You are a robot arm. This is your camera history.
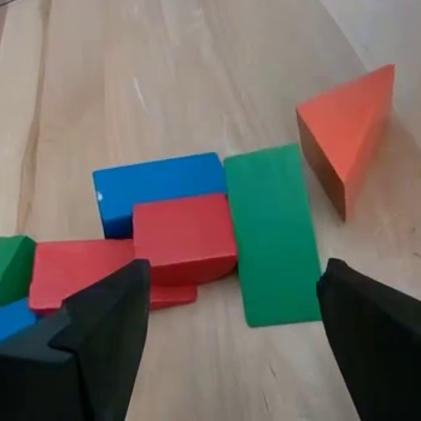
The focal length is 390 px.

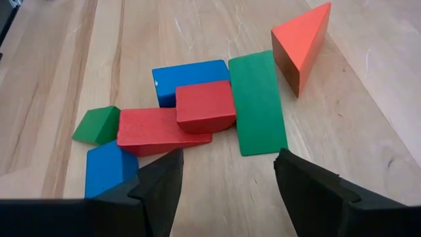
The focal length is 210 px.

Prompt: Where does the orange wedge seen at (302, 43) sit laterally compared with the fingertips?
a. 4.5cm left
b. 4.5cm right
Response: b

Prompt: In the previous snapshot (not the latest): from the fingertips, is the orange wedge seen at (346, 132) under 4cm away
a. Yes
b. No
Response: b

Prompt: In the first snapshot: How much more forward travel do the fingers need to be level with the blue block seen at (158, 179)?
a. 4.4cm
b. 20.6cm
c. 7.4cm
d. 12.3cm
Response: c

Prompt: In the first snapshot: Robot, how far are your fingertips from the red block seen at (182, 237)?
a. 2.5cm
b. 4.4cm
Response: b

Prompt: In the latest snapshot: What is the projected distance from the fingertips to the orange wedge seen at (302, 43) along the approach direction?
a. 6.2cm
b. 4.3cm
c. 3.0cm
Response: b

